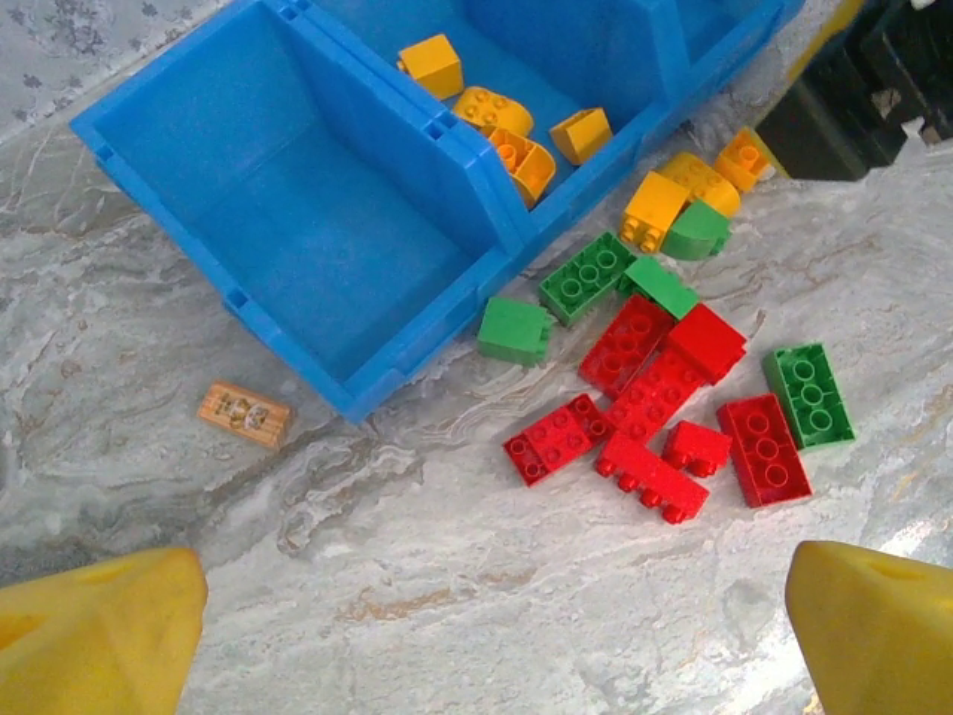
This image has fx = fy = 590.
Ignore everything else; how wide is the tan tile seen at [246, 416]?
The tan tile seen at [246, 416]: about 2.8 centimeters.
